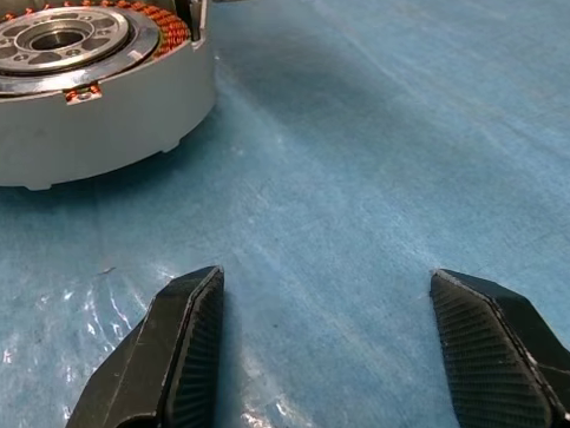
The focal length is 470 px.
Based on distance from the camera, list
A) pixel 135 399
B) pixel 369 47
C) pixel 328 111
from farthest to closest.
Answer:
pixel 369 47 > pixel 328 111 > pixel 135 399

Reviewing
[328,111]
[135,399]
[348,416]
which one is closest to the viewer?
[135,399]

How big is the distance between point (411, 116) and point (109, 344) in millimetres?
122

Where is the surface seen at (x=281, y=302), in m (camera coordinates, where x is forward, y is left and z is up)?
(0.109, 0.001, -0.021)

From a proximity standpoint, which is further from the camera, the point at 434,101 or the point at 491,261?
the point at 434,101

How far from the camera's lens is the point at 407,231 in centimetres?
12.5

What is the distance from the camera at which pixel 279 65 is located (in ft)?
0.636

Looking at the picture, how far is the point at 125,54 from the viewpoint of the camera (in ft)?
0.452

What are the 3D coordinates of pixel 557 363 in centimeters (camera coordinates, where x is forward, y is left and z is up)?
(6.6, -3.9, -2.1)

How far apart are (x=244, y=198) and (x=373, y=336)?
0.054m

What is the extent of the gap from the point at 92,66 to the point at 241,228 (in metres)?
0.063

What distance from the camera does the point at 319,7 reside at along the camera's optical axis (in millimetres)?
239

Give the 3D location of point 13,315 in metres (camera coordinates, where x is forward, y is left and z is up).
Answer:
(0.107, 0.064, -0.024)

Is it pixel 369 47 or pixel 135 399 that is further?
pixel 369 47

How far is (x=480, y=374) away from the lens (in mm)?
79

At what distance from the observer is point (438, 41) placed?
0.685 ft

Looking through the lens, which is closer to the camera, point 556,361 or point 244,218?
point 556,361

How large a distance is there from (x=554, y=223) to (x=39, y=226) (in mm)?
140

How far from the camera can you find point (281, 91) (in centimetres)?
17.8

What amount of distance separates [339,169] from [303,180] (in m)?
0.012

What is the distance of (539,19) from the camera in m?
0.226

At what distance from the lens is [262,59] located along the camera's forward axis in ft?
0.648

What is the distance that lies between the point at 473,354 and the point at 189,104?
9.7cm
